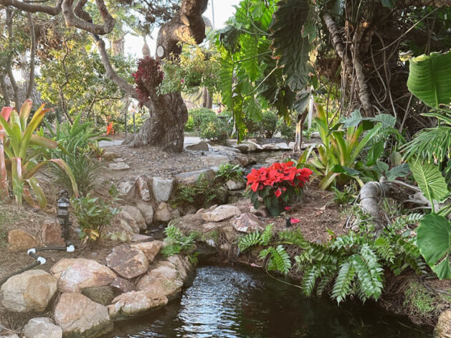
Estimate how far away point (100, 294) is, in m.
3.490
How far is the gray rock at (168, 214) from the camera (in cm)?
561.7
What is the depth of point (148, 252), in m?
4.168
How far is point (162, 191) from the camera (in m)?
5.758
